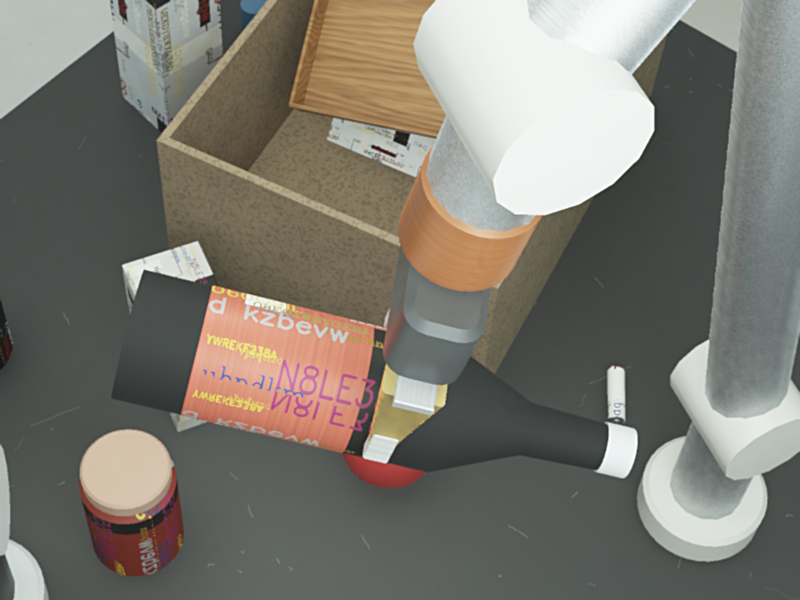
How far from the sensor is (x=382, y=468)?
1.236 metres

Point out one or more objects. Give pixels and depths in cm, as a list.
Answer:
- bottle (329, 384): 87.8 cm

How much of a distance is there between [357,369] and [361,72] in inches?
21.38

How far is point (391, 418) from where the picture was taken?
0.835m

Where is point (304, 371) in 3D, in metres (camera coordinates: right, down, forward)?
(-0.053, 0.040, 0.877)

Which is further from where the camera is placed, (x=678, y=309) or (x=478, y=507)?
(x=678, y=309)

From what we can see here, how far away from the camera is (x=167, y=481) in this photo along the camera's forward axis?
115.2 centimetres

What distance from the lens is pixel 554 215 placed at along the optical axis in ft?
4.267

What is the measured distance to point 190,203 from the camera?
1308mm

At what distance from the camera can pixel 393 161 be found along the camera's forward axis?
56.27 inches

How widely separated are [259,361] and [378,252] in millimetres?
372

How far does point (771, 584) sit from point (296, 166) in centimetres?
56.5

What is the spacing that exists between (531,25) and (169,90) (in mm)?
821

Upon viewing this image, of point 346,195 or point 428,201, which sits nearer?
point 428,201

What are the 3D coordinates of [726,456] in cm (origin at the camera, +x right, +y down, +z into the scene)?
(23.1, 11.1, 112.2)

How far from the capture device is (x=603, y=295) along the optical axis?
140.6cm

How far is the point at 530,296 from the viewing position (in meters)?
1.360
